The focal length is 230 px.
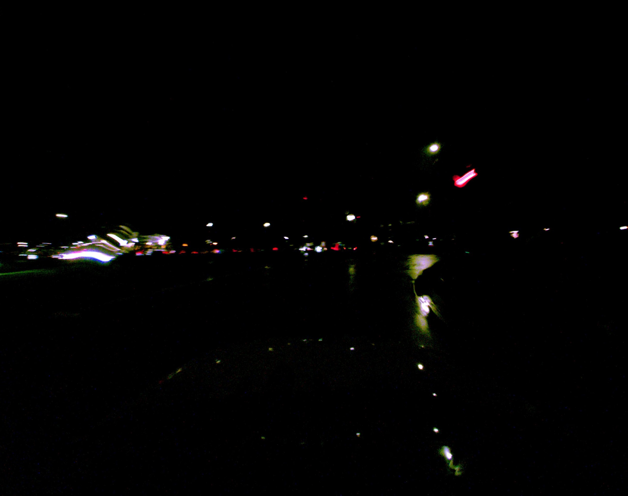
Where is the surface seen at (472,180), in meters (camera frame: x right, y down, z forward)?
(3.17, -1.33, 4.82)

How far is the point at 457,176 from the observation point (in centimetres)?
505

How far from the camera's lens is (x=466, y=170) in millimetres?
4956

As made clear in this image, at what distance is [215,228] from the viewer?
27.3 meters

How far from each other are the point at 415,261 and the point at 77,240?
46.8 m

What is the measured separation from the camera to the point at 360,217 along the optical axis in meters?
45.4

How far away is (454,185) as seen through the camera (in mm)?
5104

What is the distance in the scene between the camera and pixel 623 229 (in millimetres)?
7512

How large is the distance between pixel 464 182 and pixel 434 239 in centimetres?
4466

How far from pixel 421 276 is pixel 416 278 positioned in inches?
11.0

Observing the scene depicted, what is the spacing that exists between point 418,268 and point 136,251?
219 ft

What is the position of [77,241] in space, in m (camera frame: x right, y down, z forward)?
(-36.02, -0.79, 35.17)

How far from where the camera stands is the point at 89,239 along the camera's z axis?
36.0m

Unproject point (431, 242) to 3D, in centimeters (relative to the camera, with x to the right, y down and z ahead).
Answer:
(2183, -78, 4546)

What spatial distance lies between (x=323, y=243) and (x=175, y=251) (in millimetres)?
44094

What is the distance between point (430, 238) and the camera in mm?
45497

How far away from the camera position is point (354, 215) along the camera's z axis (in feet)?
149
